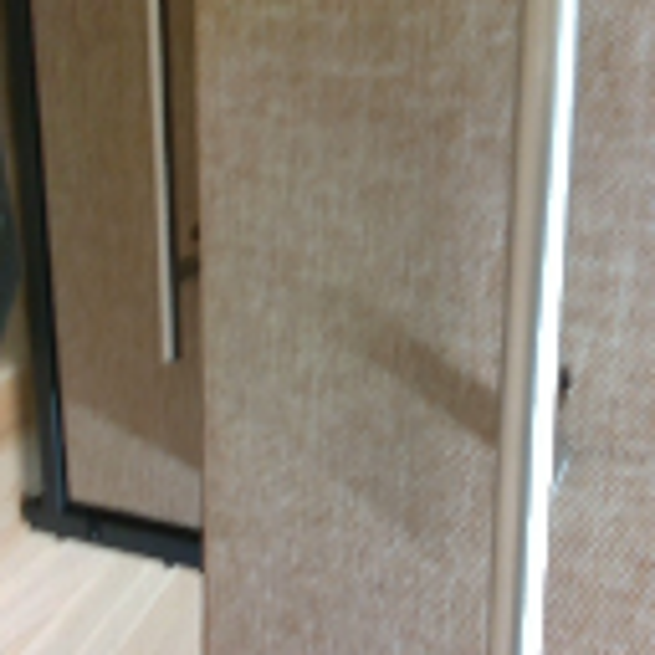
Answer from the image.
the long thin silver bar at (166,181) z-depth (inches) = 14.2
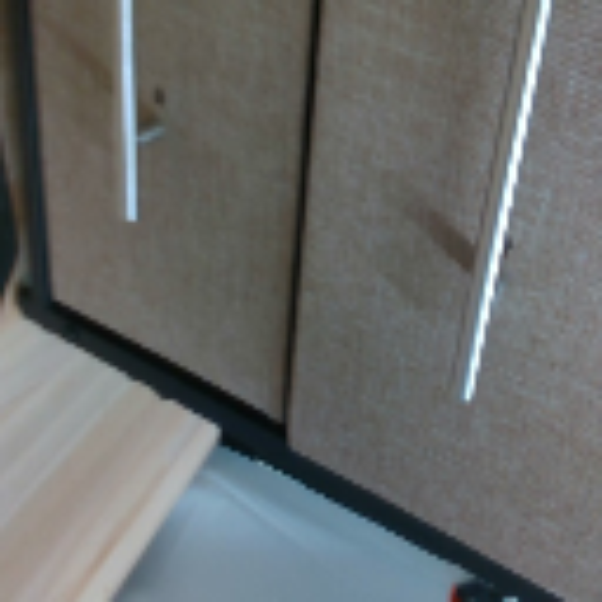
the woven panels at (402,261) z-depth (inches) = 12.1
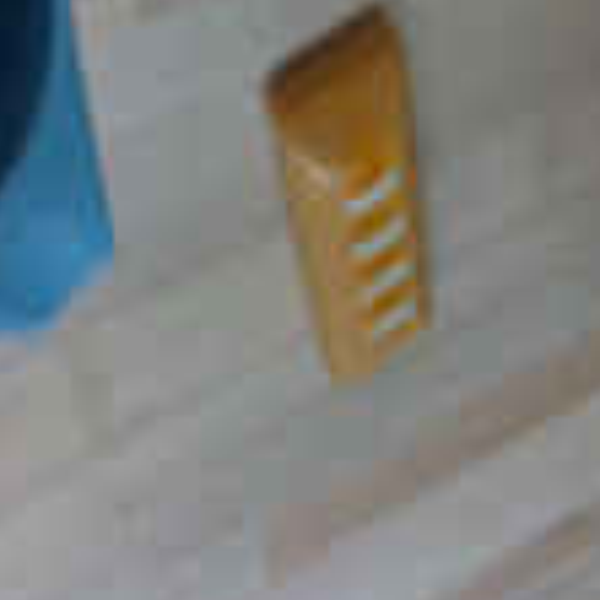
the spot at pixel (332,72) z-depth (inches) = 8.7
